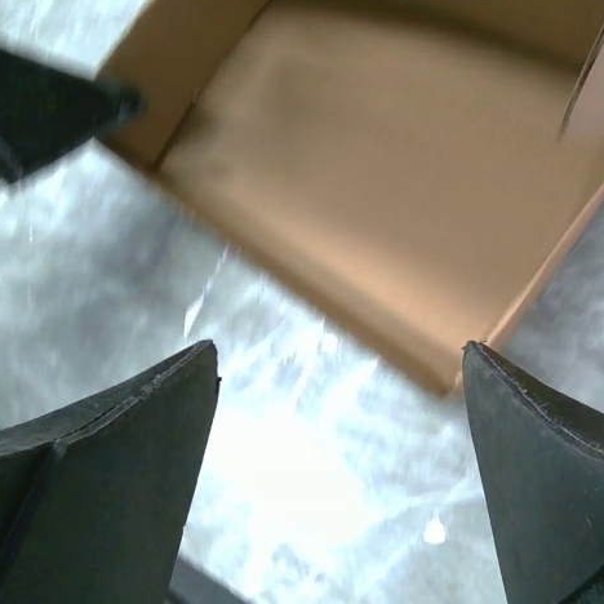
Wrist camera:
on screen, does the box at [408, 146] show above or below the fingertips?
Above.

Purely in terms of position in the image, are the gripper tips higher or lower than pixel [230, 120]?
Lower.

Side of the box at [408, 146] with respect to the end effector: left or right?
Right.

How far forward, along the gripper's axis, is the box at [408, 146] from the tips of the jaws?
17.2cm.

